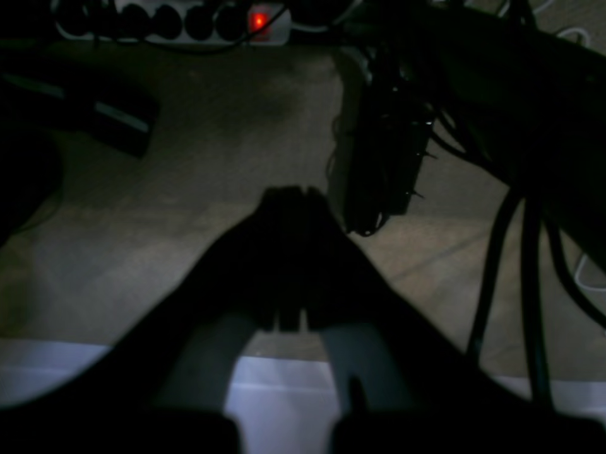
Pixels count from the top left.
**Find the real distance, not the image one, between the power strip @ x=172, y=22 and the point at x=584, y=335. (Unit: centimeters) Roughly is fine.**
120

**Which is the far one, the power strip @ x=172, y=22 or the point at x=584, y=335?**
point at x=584, y=335

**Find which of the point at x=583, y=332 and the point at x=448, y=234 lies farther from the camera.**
point at x=583, y=332

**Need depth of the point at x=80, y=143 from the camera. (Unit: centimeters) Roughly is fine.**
65

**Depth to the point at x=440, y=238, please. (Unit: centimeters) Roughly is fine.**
80

